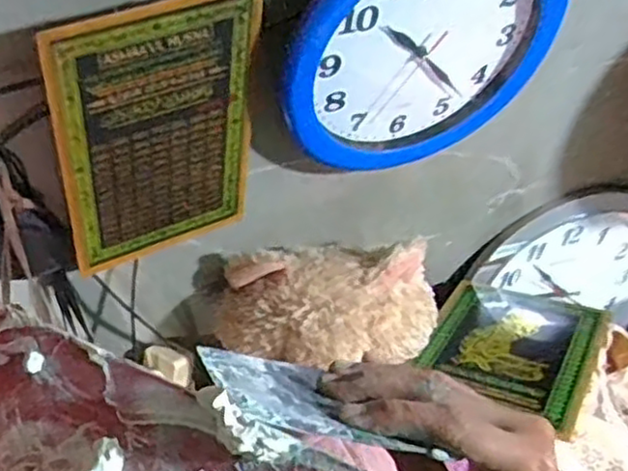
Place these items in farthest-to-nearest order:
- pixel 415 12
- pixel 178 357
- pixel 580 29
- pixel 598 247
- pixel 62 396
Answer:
pixel 598 247 > pixel 178 357 > pixel 580 29 > pixel 415 12 > pixel 62 396

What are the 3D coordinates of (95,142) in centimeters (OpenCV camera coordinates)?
(-19.8, -8.3, 63.0)

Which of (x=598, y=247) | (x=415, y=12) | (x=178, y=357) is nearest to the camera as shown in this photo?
(x=415, y=12)

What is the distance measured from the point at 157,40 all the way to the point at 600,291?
887 millimetres

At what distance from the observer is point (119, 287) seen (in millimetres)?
840

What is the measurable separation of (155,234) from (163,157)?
0.345 ft

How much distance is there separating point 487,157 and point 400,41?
28.8 centimetres

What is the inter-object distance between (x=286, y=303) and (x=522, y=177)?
1.230ft

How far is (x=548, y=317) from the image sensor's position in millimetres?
1037

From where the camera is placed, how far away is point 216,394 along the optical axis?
264mm

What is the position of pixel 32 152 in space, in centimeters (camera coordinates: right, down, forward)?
(-26.9, -7.9, 65.9)

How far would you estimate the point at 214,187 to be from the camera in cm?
76.1

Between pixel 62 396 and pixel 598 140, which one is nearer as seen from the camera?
pixel 62 396

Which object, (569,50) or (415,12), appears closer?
(415,12)

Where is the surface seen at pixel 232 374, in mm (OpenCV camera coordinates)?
(-36, 61, 304)

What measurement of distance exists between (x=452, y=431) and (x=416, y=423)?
0.046ft

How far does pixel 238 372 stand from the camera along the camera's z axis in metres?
0.312

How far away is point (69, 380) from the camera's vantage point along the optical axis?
0.278 metres

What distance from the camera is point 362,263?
827 millimetres

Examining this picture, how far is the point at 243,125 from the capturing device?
726mm

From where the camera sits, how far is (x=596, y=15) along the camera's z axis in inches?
31.82

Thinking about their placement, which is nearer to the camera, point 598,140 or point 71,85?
point 71,85

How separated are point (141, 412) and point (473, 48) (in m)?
0.600
